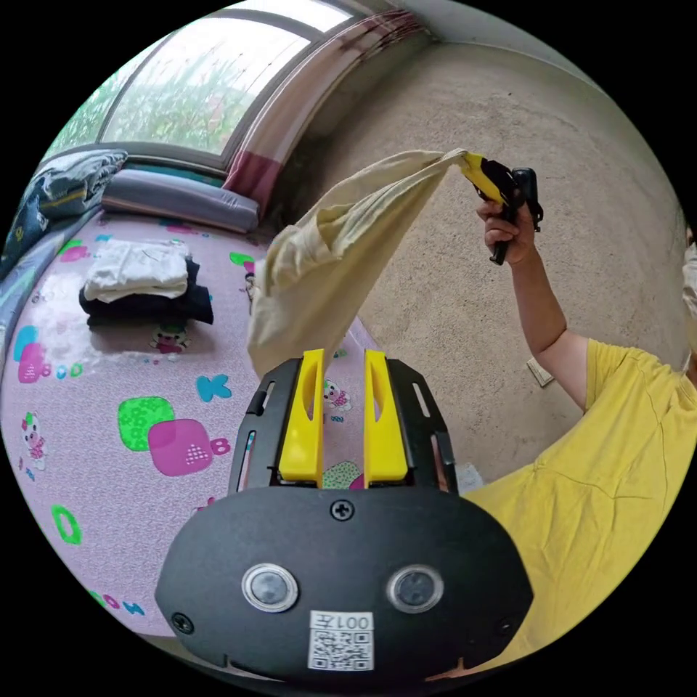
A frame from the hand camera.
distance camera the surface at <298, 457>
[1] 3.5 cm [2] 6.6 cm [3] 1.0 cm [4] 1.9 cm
[2]
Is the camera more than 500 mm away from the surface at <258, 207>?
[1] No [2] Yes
[2]
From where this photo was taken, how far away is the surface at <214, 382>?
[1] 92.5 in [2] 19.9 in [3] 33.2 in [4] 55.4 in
[2]
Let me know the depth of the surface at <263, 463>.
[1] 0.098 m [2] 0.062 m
[2]
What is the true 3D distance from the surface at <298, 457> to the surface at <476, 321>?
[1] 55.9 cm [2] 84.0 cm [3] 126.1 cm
[2]
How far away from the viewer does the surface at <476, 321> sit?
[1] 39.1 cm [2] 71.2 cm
[2]
